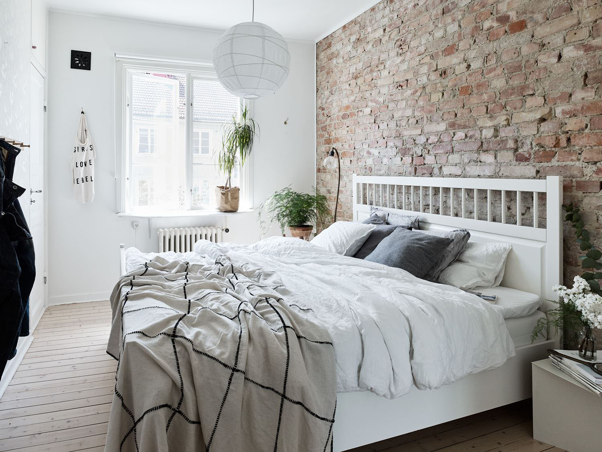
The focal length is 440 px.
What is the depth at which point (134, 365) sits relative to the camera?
1467 mm

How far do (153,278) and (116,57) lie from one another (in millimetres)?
3008

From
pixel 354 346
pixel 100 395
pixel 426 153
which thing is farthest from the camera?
pixel 426 153

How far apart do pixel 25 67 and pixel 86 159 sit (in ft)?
4.06

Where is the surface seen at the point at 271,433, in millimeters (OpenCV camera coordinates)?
(-101, 711, 1508)

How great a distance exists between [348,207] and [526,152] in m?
2.23

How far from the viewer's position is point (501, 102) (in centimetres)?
271

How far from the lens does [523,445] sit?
2.04 m

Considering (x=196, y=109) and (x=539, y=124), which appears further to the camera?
(x=196, y=109)

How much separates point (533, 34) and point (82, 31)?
13.0 ft

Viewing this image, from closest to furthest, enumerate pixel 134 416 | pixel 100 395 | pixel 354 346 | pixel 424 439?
pixel 134 416 → pixel 354 346 → pixel 424 439 → pixel 100 395

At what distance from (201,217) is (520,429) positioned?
3561mm

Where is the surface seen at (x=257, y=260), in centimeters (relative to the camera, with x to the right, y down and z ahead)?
(-30, 24, 301)

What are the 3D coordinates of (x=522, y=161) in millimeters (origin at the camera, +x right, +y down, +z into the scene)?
(1303, -378, 2584)

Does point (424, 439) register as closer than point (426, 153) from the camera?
Yes

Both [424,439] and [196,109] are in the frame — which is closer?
[424,439]

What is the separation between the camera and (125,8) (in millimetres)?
4164

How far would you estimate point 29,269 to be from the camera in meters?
1.95

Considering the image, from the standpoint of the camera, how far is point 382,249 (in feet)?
9.68

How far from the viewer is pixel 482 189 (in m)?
2.81

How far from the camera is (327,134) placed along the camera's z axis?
16.4ft

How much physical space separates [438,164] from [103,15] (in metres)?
3.54

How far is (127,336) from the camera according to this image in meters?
1.58
